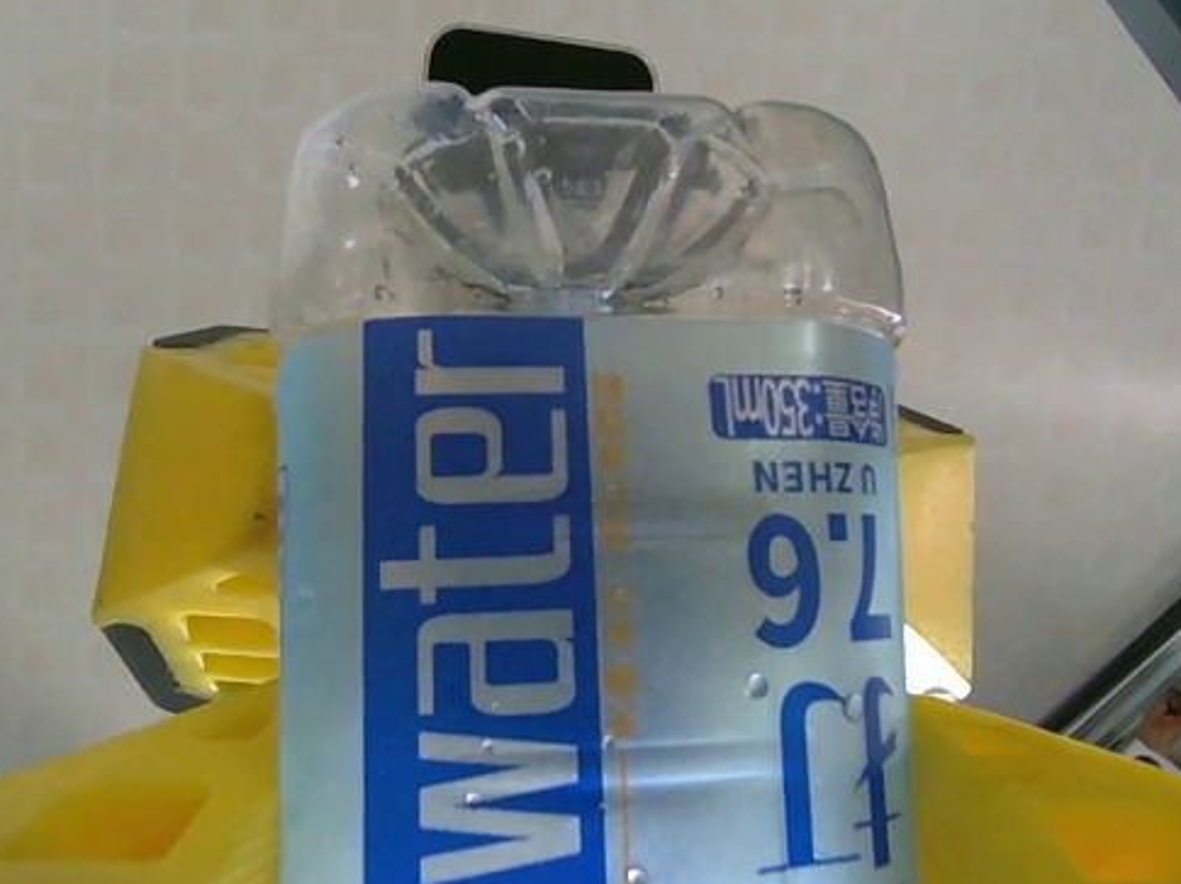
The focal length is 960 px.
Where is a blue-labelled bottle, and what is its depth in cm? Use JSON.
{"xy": [600, 758], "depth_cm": 6.4}
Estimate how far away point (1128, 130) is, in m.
0.706
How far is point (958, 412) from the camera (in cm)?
72.1
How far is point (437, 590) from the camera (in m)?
0.065
